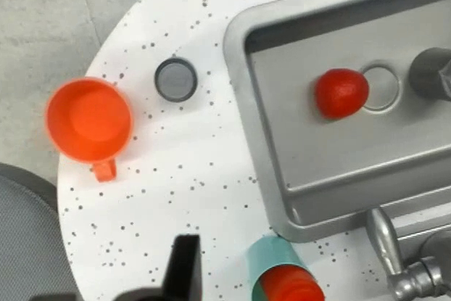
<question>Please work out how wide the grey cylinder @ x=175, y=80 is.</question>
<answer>2.7 cm or so.</answer>
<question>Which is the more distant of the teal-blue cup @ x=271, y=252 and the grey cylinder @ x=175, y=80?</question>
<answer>The farther one is the teal-blue cup.</answer>
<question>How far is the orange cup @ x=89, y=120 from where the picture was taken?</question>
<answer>I'd say 38.5 cm.</answer>
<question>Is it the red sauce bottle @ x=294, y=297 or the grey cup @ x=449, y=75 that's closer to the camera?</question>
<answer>the red sauce bottle</answer>
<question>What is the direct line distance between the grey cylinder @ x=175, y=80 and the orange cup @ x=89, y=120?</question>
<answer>Straight line: 8.7 cm.</answer>
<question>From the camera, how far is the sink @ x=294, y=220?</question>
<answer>Estimated at 42.2 cm.</answer>
